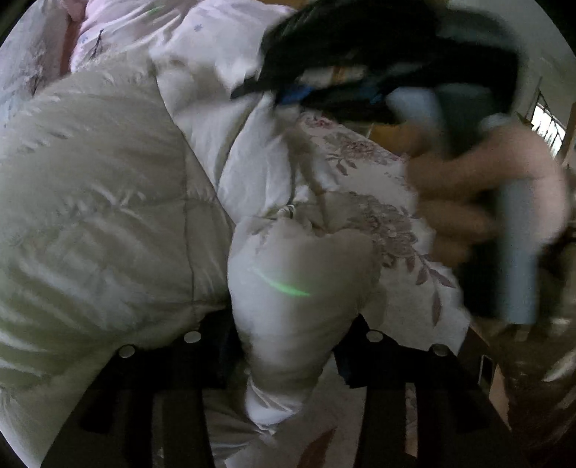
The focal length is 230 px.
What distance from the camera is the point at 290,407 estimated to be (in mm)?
75

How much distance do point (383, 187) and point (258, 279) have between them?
1.116ft

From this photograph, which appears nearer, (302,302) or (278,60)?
(302,302)

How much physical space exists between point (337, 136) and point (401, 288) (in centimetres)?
43.4

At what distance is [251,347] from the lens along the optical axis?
3.05 inches

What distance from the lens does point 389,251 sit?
0.209 meters

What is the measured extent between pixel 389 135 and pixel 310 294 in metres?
1.494

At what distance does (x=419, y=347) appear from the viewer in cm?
13.7

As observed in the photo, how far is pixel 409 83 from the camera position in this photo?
0.278ft

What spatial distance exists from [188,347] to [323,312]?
0.049 metres

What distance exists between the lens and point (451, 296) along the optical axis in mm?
182

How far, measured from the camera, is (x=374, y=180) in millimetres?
370

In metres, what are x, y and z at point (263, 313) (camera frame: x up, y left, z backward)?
(-0.027, 0.009, -0.075)

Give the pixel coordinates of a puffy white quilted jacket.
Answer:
[99, 203]

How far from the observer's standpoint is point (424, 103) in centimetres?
8.4

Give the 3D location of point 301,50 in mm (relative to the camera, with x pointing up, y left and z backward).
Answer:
(97, -7, -93)

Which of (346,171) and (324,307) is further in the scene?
(346,171)

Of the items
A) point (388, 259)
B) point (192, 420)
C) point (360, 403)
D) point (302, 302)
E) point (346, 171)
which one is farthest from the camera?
point (346, 171)
